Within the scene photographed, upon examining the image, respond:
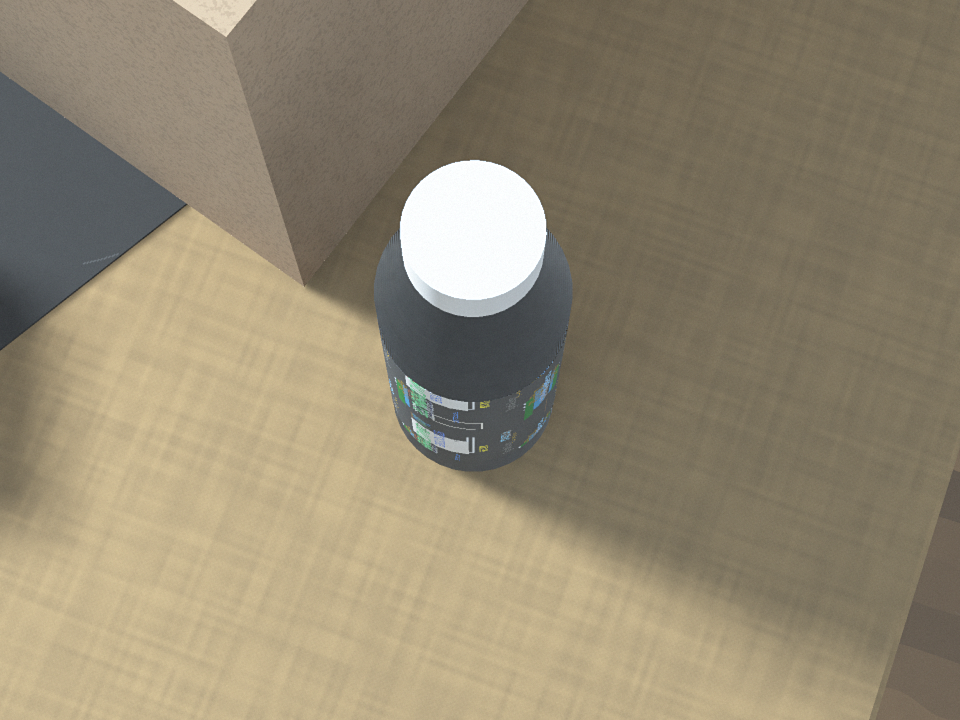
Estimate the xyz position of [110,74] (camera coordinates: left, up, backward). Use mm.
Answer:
(91, 70, -450)

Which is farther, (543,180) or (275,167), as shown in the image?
(543,180)

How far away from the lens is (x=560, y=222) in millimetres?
529

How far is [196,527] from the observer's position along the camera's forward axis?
506 mm

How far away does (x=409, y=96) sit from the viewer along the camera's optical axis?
49.6cm

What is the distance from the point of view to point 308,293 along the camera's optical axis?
523 mm

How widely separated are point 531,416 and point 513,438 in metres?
0.014

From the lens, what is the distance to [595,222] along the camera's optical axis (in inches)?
20.82

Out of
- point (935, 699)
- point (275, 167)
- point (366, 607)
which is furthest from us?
point (935, 699)

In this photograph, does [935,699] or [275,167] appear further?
[935,699]

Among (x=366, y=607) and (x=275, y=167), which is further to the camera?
(x=366, y=607)

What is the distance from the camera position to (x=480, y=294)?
37.2 centimetres

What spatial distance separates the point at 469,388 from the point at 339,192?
10.2cm

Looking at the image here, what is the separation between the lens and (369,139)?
0.488 metres

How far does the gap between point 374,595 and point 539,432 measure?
0.063 metres

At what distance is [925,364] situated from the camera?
51.9cm

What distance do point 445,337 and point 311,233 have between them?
108mm

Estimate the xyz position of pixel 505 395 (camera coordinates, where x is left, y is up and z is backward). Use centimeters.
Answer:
(-0.6, -0.8, -42.7)

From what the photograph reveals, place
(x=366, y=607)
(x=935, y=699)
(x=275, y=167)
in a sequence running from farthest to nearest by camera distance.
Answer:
(x=935, y=699), (x=366, y=607), (x=275, y=167)

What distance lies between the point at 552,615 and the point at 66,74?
0.194 m

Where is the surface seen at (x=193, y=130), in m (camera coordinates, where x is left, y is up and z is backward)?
(0.069, 0.056, -0.444)

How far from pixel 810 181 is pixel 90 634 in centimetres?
24.0

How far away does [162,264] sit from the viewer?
0.525m
